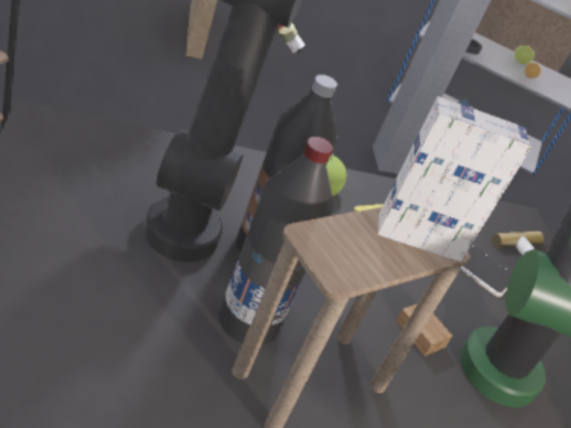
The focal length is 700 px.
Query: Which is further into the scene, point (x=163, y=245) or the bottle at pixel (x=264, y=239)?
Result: Point (x=163, y=245).
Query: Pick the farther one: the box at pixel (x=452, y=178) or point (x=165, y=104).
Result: Point (x=165, y=104).
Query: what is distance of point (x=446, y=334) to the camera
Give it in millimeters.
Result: 1047 mm.
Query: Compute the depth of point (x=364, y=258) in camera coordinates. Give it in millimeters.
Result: 759 mm.
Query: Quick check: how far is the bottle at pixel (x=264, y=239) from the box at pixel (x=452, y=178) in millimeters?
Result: 244 mm.
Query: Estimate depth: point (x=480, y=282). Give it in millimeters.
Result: 1200 mm.
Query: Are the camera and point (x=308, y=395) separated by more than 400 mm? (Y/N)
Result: Y.
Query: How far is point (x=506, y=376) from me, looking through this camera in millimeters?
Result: 1005 mm.
